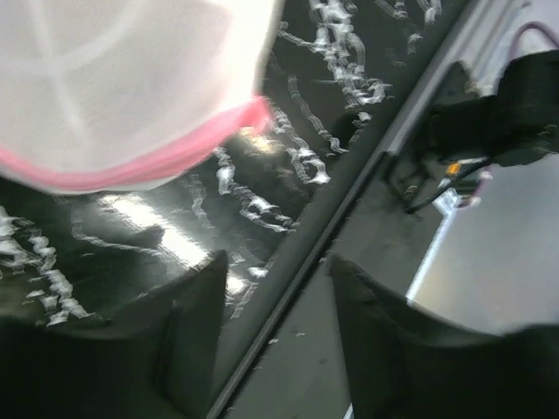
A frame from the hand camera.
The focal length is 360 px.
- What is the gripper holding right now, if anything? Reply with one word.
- Nothing
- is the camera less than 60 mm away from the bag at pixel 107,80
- no
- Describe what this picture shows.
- A white fabric item with a pink edge lies on a shiny black surface with white veins, with dark gripper fingers at the bottom and a black device beyond the surface's edge at the right.
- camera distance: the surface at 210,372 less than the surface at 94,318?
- yes
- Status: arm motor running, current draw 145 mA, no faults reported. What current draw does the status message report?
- 145 mA
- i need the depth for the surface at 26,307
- 221 mm
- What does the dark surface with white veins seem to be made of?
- It looks like polished black marble, or a material patterned to look like it.
